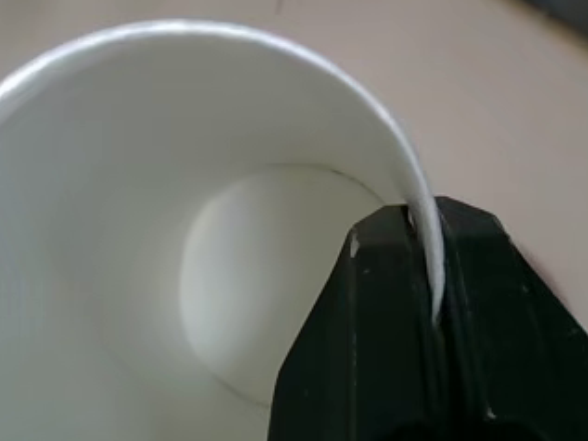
Along the viewing direction, how far away is the point at (423, 373)?
Answer:
0.07 metres
At what distance from the camera does the point at (236, 215) appear?
Answer:
0.15 metres
is the point at (468, 34) behind the point at (212, 286) depth-wise
Reply YES or NO.
Answer:
YES
